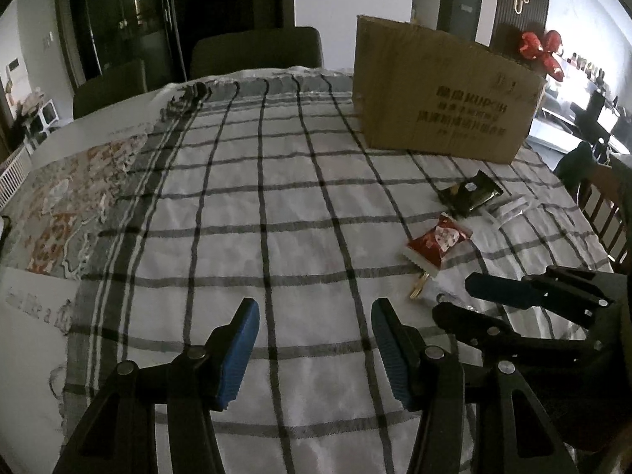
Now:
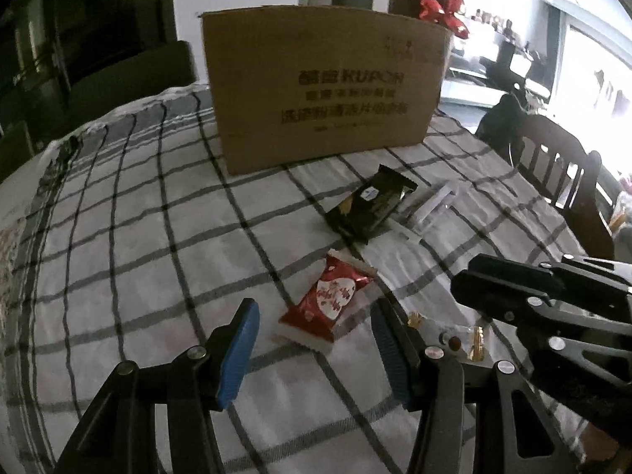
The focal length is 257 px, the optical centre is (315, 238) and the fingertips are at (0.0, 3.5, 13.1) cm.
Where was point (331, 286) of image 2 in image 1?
[444, 230]
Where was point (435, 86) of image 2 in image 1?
[527, 121]
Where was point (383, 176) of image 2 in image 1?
[481, 178]
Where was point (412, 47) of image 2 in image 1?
[515, 87]
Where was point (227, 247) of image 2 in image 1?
[367, 193]
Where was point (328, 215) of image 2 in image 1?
[441, 192]
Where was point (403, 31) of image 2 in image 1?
[511, 73]
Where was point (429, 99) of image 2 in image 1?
[521, 130]
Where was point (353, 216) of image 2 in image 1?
[457, 198]
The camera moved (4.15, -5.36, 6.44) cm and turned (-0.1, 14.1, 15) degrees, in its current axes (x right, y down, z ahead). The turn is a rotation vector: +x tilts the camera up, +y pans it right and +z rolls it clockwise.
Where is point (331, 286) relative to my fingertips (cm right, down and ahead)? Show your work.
In image 1: (444, 230)
Lens distortion: too large to triangulate
Depth by eye ≈ 14.3 cm
Right of the camera = (x − centre x) × depth / focal length = (331 − 315) × 14.3 / 257 = 0.9 cm
Down from the camera = (y − centre y) × depth / focal length = (286 − 238) × 14.3 / 257 = 2.7 cm
Offset = (right, down, depth) − fingertips = (0.9, 2.7, 14.3) − (0.0, 3.5, 13.1) = (0.9, -0.8, 1.2) cm
Between the fingers? maybe
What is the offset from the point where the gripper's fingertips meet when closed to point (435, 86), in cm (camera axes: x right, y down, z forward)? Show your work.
In image 1: (527, 121)
Lens distortion: too large to triangulate
Depth by eye ≈ 21.3 cm
Right of the camera ≈ 12.6 cm
Down from the camera ≈ -16.0 cm
Offset = (right, down, depth) − fingertips = (12.6, -16.0, 21.3) − (0.0, 3.5, 13.1) = (12.6, -19.5, 8.2) cm
Between the fingers? no
